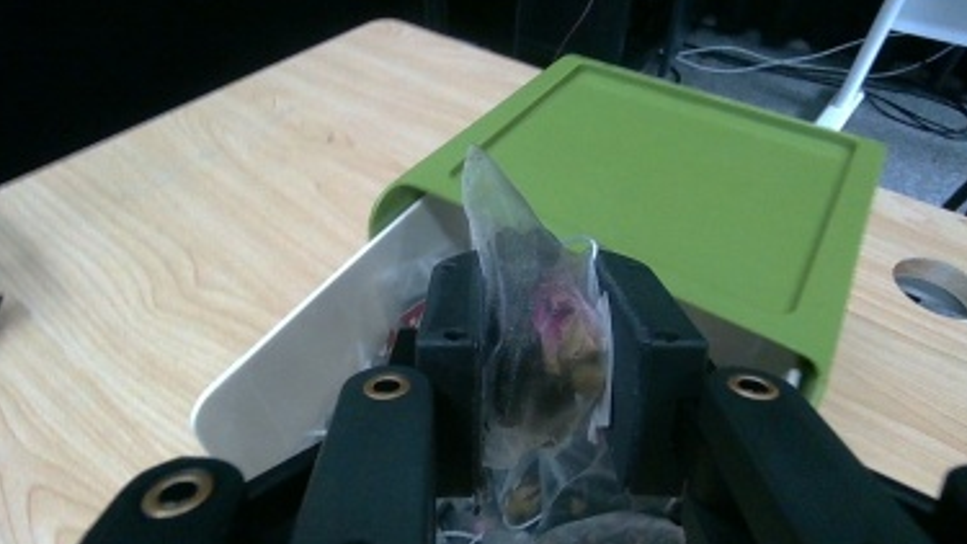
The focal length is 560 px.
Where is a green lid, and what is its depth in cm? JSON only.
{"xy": [707, 184], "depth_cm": 19.9}
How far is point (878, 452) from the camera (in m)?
0.259
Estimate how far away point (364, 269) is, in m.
0.191
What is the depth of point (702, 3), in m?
1.931
